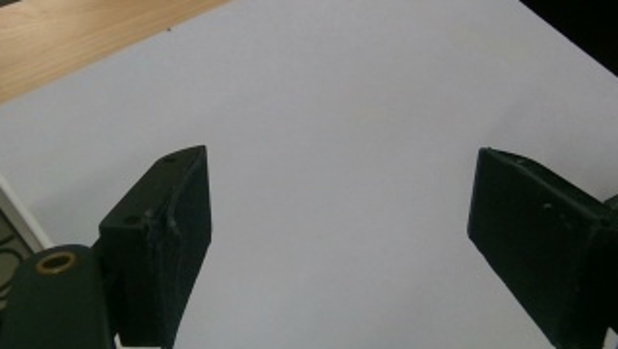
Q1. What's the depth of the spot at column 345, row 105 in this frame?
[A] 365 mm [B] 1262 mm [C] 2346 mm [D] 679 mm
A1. A

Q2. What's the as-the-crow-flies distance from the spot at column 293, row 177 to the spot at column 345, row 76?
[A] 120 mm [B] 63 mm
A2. A

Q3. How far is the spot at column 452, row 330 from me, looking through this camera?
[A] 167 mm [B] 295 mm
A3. B

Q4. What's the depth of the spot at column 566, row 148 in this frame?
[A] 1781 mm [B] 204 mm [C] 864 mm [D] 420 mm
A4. D

